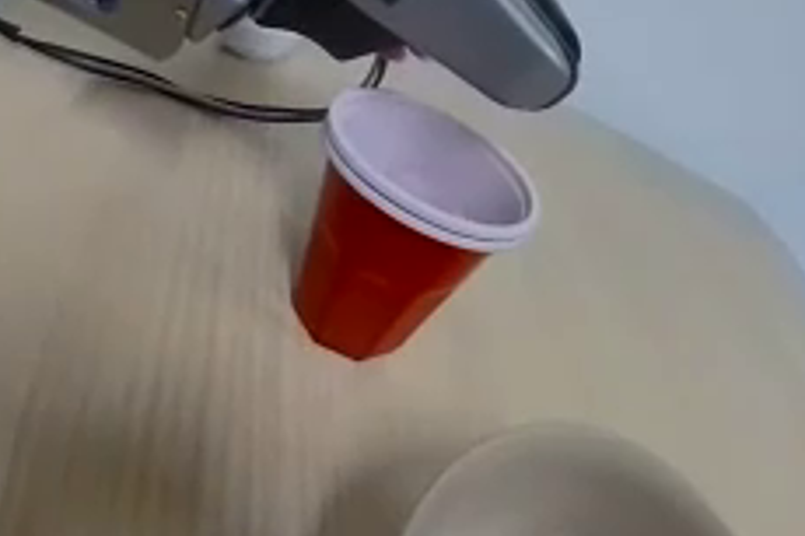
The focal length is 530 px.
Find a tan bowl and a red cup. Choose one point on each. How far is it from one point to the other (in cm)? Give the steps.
Tan bowl: at (561, 520), depth ≈ 14.2 cm
Red cup: at (414, 201), depth ≈ 14.0 cm
Difference across the image ≈ 9.8 cm
Depth difference = 14.2 - 14.0 = 0.2 cm
Total distance = √(difference across the image² + depth difference²) = √(9.8² + 0.2²) = 9.8 cm
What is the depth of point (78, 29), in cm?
27.2
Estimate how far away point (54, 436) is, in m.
0.138
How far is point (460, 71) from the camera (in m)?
0.151
